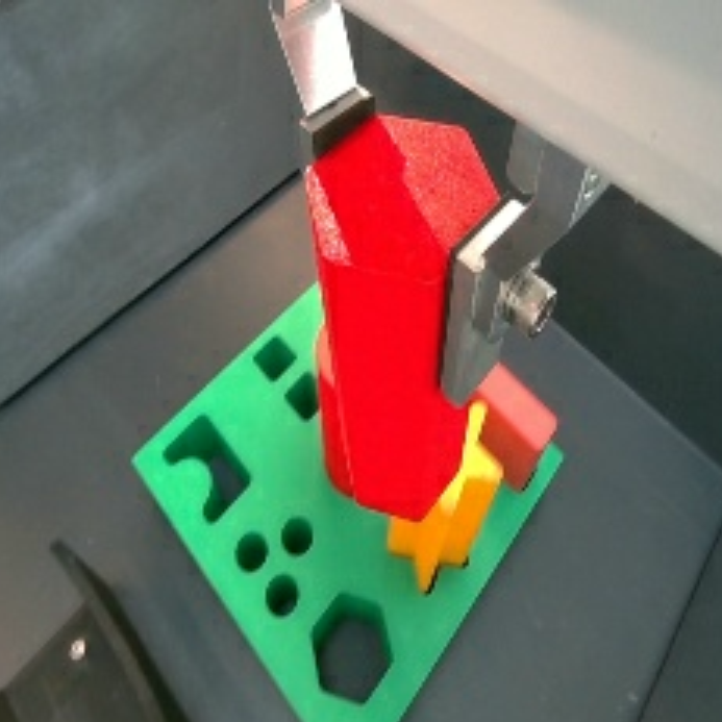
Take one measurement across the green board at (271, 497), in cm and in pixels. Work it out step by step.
True size ≈ 23.5 cm
Endpoints: (166, 427), (457, 622)
Apparent size = √((457 − 166)² + (622 − 427)²) = 350 px
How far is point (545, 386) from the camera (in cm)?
45.6
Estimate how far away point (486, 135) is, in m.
0.466
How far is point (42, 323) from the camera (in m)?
0.432
